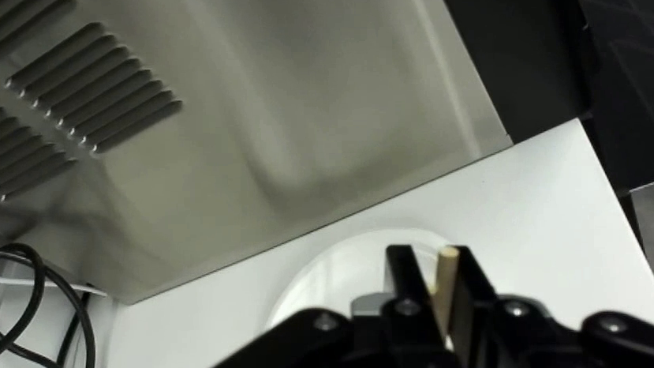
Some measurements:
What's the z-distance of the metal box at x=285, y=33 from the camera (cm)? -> It's roughly 41.0 cm from the lens.
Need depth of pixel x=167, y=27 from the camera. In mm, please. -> The camera is 399 mm from pixel x=167, y=27.
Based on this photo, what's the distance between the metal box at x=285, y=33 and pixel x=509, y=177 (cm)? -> Close to 23.0 cm.
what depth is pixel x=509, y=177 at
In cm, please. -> Maybe 50.3 cm.
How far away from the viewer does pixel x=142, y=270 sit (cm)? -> Estimated at 61.9 cm.
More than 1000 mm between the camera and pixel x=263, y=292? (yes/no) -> No.
